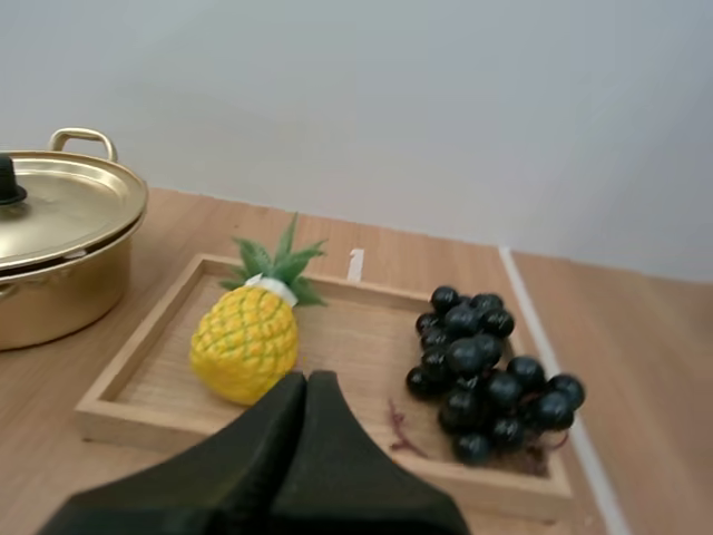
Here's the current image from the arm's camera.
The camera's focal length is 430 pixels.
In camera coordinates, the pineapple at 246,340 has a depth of 0.227m.
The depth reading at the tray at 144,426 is 0.223m.
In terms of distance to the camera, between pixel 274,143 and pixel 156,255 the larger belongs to pixel 274,143.
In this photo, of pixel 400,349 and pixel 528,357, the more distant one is pixel 400,349.
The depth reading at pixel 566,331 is 0.386m.
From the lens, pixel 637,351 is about 0.378m away.
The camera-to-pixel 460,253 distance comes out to 0.476m.
